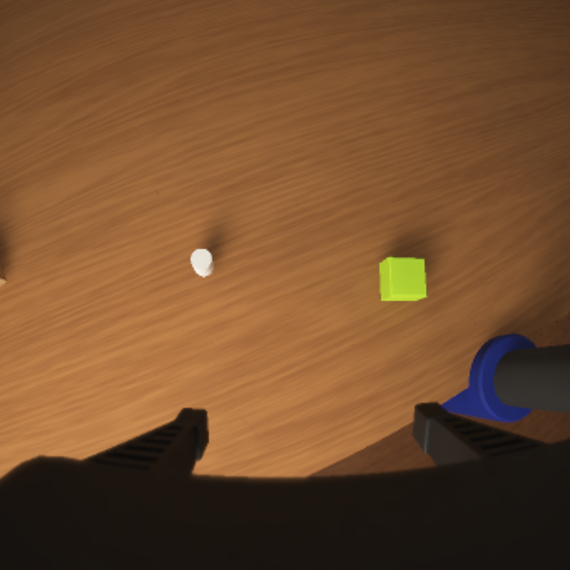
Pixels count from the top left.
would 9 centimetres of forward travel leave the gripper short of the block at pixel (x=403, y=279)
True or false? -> True.
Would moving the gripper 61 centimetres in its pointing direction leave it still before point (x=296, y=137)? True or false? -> False.
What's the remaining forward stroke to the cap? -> 17.8 centimetres.
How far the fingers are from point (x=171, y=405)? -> 21.3 centimetres.
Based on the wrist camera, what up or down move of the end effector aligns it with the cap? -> Up: 6.6 centimetres.
